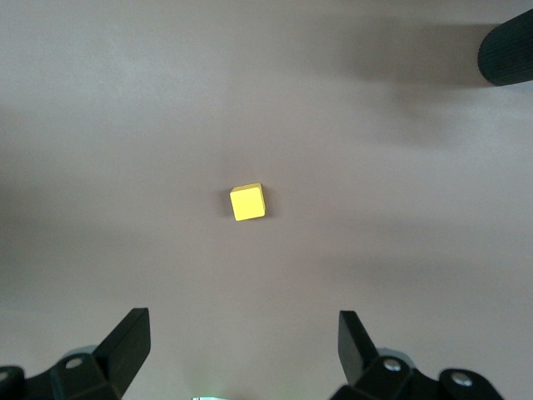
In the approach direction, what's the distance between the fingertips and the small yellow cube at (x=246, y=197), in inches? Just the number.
14.4
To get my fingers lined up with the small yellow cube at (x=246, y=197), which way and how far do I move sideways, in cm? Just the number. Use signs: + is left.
+2.1
